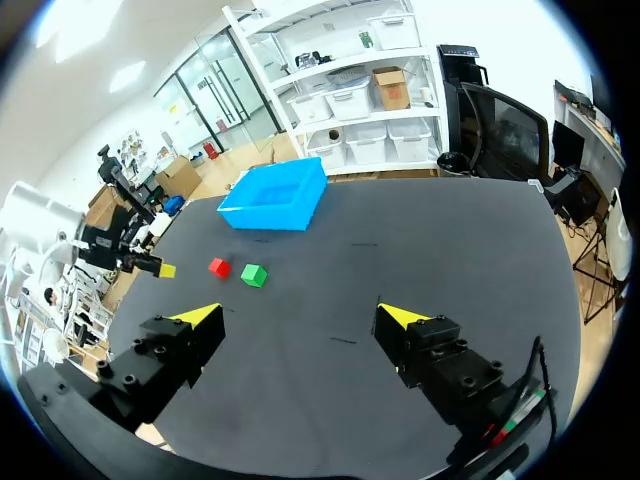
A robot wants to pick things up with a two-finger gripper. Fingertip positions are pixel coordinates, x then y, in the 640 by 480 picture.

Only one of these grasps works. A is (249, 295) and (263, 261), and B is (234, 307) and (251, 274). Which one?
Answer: A

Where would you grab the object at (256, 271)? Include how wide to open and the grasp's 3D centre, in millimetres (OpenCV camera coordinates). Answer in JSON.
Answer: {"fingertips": [[249, 293], [262, 263]], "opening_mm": 64, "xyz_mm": [-95, 80, 372]}

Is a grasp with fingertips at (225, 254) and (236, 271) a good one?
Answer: No

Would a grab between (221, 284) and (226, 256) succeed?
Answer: Yes

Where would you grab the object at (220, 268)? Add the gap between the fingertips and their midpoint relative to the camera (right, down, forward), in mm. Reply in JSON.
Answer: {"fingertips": [[213, 279], [230, 259]], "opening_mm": 58, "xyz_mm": [-185, 76, 424]}

